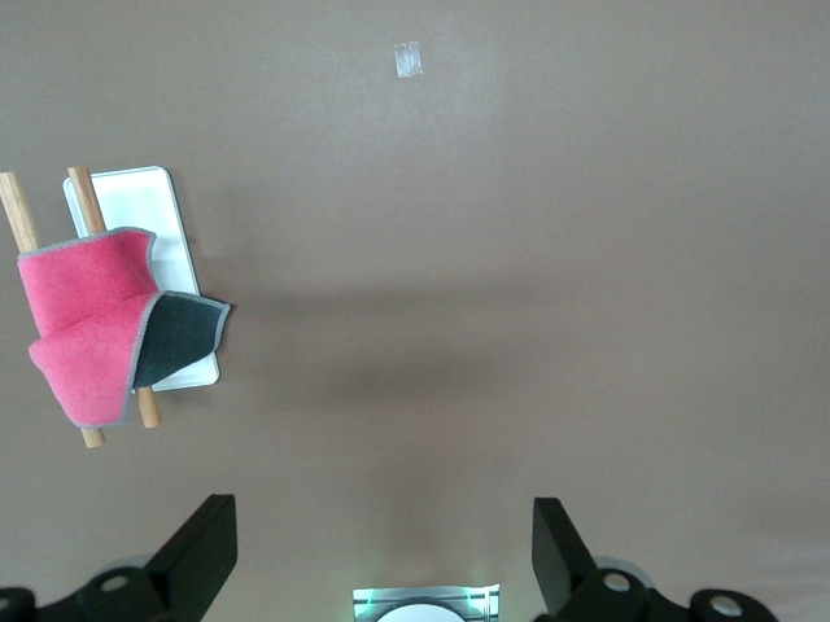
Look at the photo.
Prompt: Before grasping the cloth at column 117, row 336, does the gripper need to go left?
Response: Yes

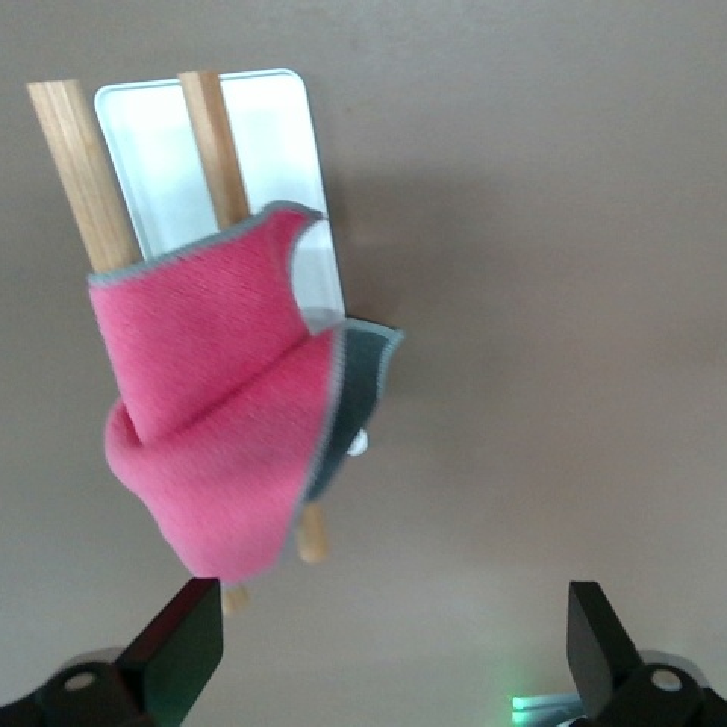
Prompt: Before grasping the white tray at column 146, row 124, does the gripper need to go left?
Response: Yes

